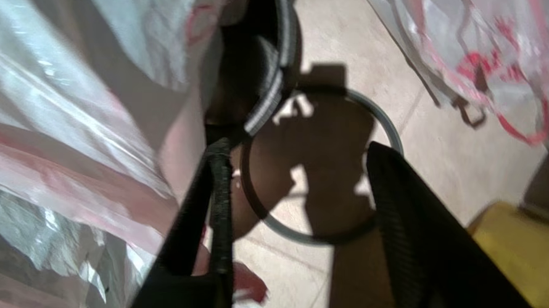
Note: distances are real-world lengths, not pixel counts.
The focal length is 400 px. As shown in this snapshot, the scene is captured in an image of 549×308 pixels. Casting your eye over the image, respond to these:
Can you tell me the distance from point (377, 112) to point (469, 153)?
0.16 metres

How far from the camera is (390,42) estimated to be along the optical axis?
0.60m

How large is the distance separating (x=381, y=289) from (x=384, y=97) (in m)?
0.31

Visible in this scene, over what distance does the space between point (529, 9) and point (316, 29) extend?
0.905ft

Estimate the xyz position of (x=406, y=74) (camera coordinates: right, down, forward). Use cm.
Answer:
(19.9, -11.9, 60.7)

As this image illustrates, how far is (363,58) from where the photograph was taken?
23.99 inches

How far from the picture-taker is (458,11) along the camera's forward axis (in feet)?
1.60

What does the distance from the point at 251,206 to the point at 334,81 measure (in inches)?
9.32

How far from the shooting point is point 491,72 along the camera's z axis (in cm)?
46.8

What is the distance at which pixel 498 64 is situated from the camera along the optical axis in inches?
18.16

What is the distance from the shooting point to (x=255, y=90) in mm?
609

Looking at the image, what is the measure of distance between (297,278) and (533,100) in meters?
0.43

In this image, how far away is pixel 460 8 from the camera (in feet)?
1.59

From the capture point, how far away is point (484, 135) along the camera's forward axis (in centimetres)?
61.0

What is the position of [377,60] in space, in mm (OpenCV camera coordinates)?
(155, -142, 608)

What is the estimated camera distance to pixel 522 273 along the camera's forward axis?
0.49m

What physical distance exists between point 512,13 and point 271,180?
389 millimetres

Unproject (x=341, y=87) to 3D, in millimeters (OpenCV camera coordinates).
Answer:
(101, -102, 616)
